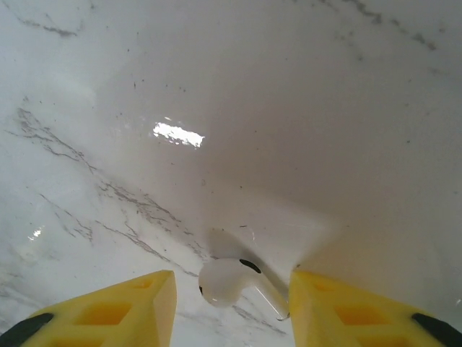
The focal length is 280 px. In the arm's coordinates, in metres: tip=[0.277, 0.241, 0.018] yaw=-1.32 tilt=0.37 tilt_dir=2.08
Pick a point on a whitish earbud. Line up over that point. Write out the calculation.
Whitish earbud: at (224, 277)
Spot straight below the gripper: (235, 280)
Offset right in the picture ~ -0.002 m
Offset up in the picture ~ 0.006 m
Picture right, in the arm's axes = (cos(yaw), sin(yaw)) = (cos(-1.32), sin(-1.32)) = (0.248, -0.969)
Picture up, in the arm's axes = (-sin(yaw), cos(yaw)) = (0.969, 0.248)
Move = offset right * picture right + offset up * picture up = -0.002 * (0.248, -0.969) + 0.006 * (0.969, 0.248) = (0.005, 0.003) m
Goal = tip + move = (0.277, 0.241) + (0.005, 0.003) = (0.282, 0.244) m
Distance to move = sqrt(0.005**2 + 0.003**2) = 0.006 m
Lined up already (within 0.02 m)? 0.006 < 0.02, so yes
